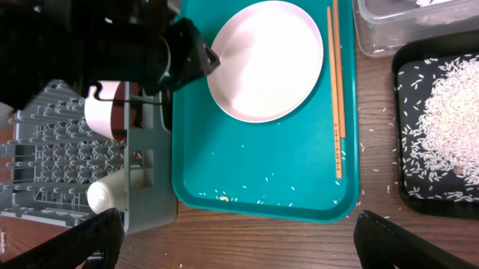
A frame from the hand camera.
(1) Aligning with the plate located at 266,45. Lateral correction? Vertical correction in centimetres?
Solution: 4.4 right and 3.9 up
